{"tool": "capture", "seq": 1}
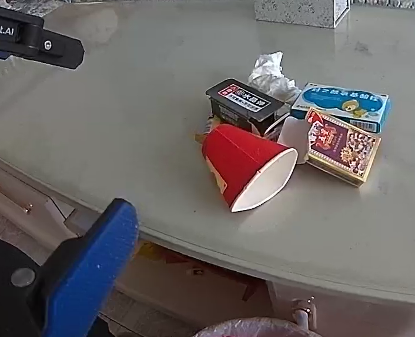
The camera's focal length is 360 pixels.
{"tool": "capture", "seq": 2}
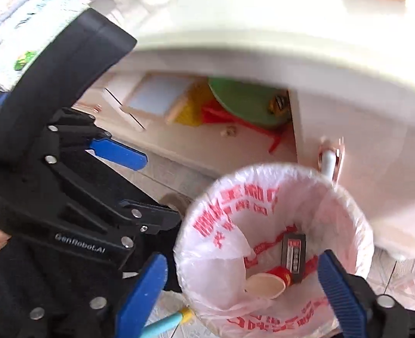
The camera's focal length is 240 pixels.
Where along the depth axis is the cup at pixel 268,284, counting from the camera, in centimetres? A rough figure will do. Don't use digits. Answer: thirty-eight centimetres
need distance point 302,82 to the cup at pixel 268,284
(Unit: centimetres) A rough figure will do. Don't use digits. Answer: thirty-five centimetres
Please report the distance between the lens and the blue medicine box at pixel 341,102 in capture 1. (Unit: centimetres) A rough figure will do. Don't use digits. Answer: forty centimetres
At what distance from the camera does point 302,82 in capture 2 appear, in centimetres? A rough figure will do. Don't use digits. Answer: sixteen centimetres
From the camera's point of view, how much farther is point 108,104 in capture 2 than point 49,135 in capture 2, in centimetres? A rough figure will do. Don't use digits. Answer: fifty-four centimetres
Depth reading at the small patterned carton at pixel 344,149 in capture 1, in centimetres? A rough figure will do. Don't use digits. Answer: thirty-six centimetres
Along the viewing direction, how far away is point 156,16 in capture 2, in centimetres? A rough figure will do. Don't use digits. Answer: twenty-four centimetres
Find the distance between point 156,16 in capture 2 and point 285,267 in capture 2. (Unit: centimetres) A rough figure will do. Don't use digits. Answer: forty-seven centimetres
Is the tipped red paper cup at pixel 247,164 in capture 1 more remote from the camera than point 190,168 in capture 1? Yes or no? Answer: no
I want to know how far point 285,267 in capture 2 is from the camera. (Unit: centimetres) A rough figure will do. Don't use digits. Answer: forty-one centimetres
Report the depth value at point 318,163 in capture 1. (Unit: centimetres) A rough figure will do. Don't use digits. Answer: thirty-six centimetres
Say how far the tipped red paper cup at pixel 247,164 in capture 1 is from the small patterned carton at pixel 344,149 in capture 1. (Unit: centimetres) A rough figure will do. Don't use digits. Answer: ten centimetres
